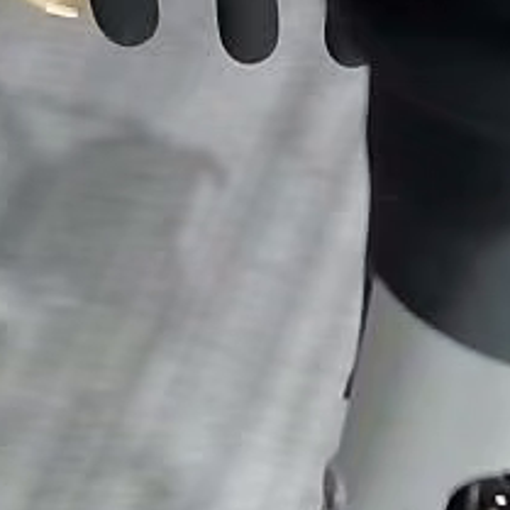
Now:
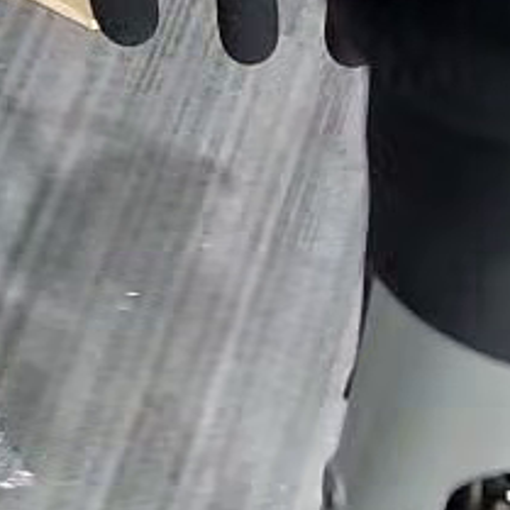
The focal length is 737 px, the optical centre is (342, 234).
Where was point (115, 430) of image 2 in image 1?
[42, 425]
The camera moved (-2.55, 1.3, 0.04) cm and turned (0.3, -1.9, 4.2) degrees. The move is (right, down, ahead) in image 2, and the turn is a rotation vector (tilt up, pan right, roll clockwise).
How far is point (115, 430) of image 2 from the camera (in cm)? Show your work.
Same point in image 1: (42, 425)
Lens distortion: small
Corrected for the turn = (42, 425) rotated by (-0.3, 1.9, -4.2) degrees = (84, 447)
Parallax in x = 84 - 115 = -31 px
Pixels from centre = 84 - 342 = -258 px
Depth = (focal length * move right - pixels from centre * move ahead) / parallax = (737 * (-2.55) - (-258) * 0.04) / (-31) = (-1879.35 - (-10.32)) / (-31) = -1869.03 / (-31) = 60.3 cm
